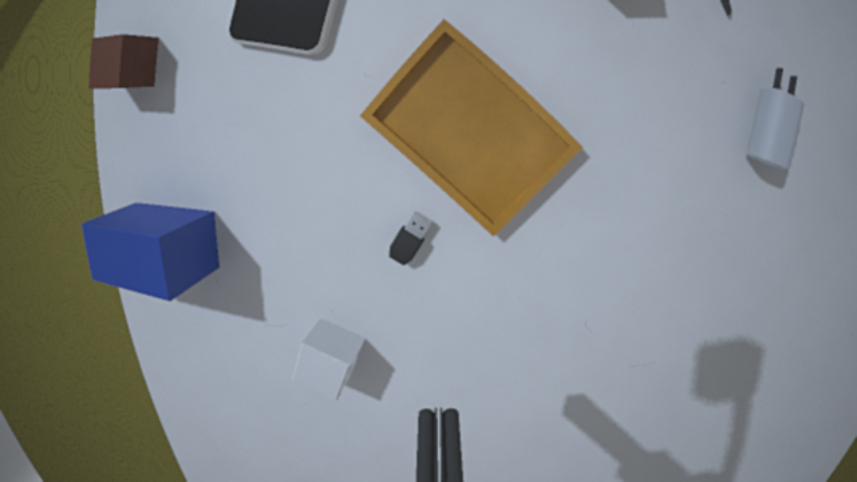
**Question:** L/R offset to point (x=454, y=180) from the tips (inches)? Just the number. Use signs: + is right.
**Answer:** +0.4

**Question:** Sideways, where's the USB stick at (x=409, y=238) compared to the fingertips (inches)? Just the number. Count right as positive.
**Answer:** -0.6

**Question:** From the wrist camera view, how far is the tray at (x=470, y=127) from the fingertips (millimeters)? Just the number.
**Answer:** 156

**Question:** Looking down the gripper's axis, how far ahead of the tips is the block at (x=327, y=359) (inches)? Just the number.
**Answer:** 3.8

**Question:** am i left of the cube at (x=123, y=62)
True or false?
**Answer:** False

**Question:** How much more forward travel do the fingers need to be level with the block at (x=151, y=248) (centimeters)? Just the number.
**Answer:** 8.8

